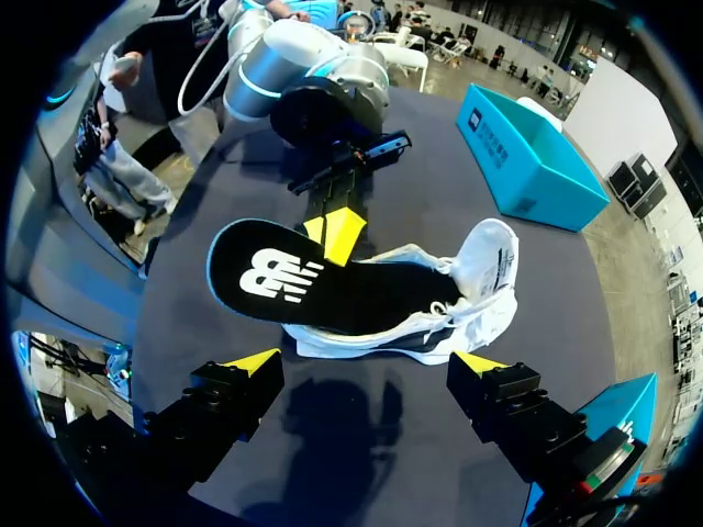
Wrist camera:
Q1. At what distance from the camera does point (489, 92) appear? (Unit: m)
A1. 0.431 m

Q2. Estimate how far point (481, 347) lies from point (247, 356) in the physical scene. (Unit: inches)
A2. 12.0 in

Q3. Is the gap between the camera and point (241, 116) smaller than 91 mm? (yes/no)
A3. no

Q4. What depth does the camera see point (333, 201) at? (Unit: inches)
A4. 6.9 in

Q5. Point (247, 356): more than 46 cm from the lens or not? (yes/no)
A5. no

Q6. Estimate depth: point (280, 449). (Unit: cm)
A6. 19.9 cm

